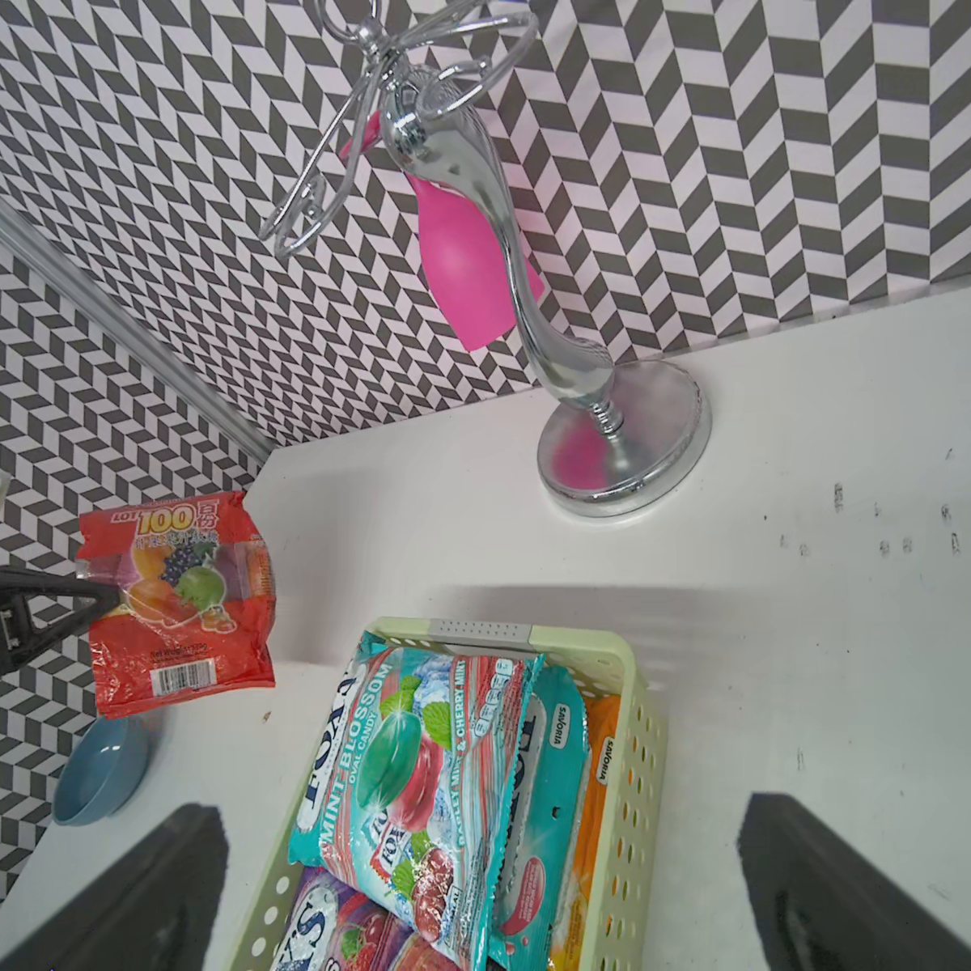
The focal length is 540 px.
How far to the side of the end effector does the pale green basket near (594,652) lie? Right 7.5 centimeters
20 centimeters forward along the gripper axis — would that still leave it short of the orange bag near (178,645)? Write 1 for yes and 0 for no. 1
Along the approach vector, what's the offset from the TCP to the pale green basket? Around 16.1 centimeters
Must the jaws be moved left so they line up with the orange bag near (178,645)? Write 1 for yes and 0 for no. 1
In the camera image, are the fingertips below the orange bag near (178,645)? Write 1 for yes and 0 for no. 1
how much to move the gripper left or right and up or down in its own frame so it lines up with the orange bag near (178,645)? Left 22.7 centimeters, down 21.4 centimeters
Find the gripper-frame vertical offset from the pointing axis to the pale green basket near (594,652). Down 10.3 centimeters
